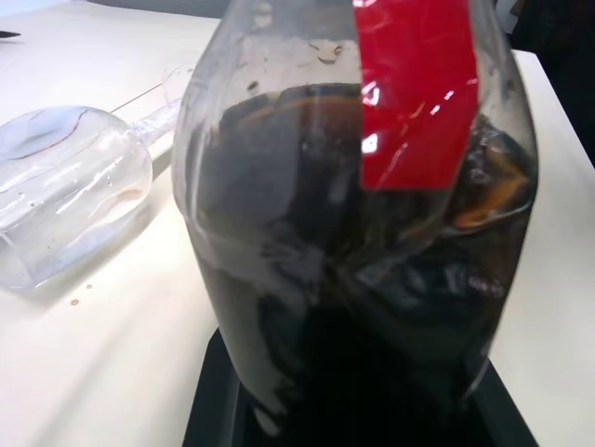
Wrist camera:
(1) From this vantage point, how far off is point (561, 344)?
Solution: 162 mm.
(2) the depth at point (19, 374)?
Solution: 143 mm.
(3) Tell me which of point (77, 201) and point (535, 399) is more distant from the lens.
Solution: Point (77, 201).
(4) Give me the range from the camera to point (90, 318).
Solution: 163 mm.
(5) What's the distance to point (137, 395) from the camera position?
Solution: 139 mm.
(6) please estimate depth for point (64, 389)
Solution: 139 mm.
